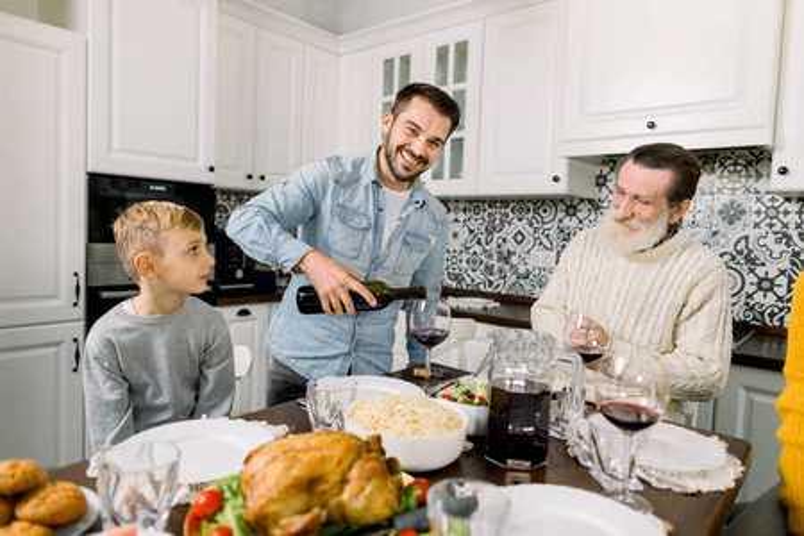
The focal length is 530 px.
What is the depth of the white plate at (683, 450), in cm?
102.0
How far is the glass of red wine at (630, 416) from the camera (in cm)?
85.8
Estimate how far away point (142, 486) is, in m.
0.668
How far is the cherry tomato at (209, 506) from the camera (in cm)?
67.2
